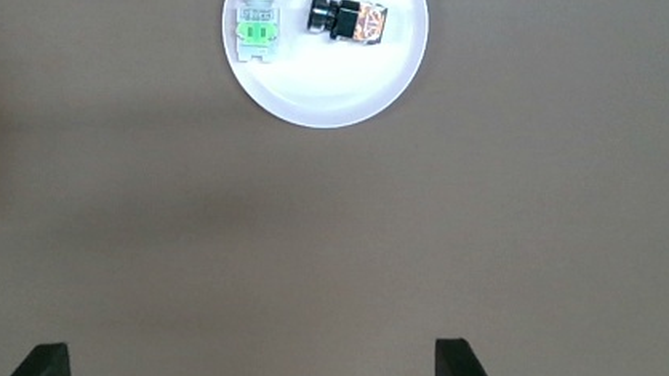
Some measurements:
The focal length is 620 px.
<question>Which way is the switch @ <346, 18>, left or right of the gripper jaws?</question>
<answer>right</answer>
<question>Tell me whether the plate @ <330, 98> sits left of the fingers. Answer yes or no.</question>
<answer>no</answer>
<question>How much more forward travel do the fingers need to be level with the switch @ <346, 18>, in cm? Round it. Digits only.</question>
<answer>40</answer>
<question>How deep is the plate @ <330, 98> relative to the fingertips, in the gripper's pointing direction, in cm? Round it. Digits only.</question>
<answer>43</answer>
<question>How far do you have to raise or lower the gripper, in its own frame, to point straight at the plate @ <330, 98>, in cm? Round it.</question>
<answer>up: 4</answer>
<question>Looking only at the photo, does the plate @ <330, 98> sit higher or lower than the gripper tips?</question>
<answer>higher</answer>
